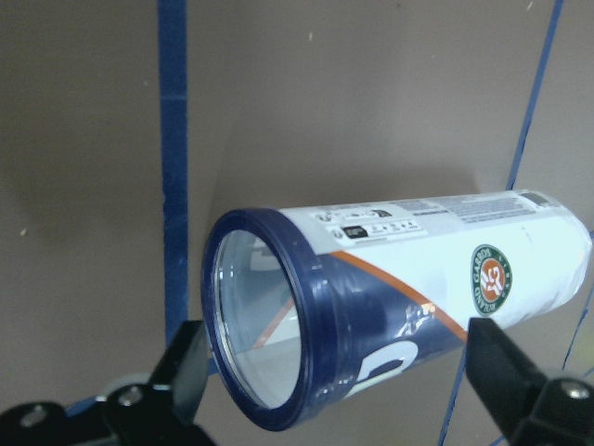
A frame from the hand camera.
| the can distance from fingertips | 3 cm. |
